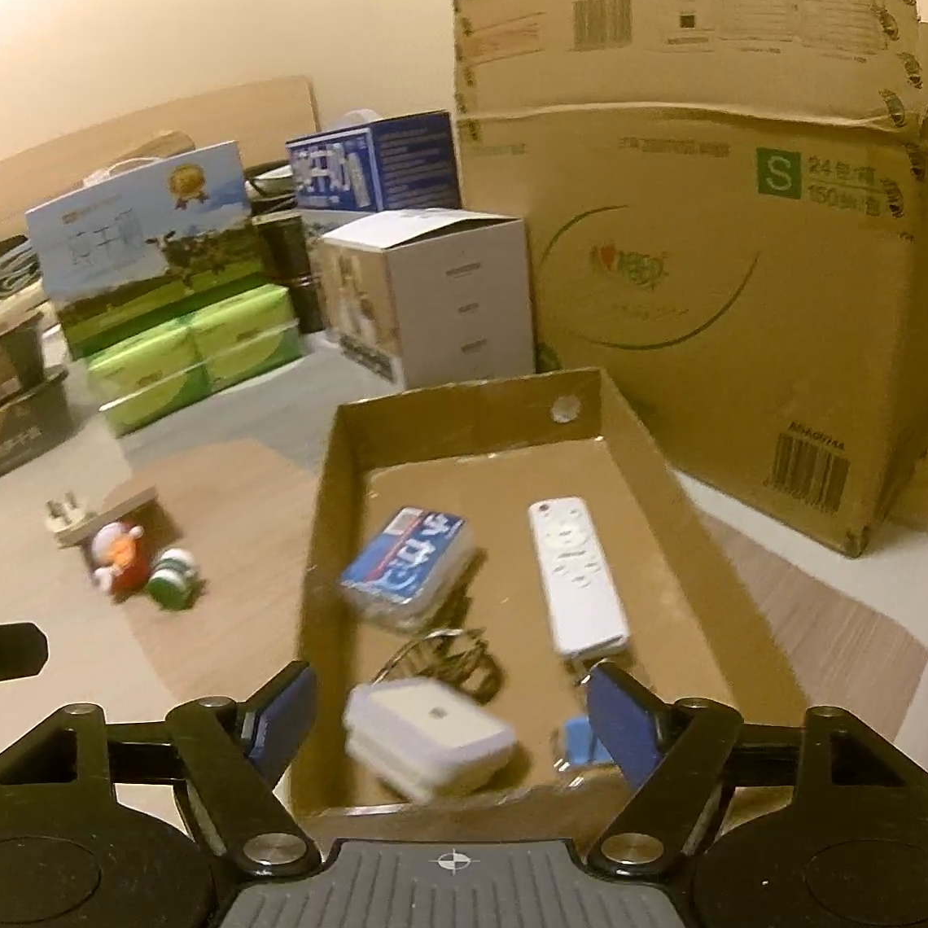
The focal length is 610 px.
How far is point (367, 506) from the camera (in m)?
0.454
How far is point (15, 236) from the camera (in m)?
1.203
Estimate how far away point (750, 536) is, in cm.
37.9
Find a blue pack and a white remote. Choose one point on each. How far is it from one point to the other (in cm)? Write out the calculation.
Blue pack: pixel (406, 563), depth: about 35.4 cm
White remote: pixel (577, 575), depth: about 34.8 cm
Difference across the image: about 9.9 cm
Depth difference = 35.4 - 34.8 = 0.6 cm
Straight-line distance = sqrt(difference across the image^2 + depth difference^2) = sqrt(9.9^2 + 0.6^2) = 9.9 cm
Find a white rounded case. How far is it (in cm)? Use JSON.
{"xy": [426, 734], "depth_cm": 24.1}
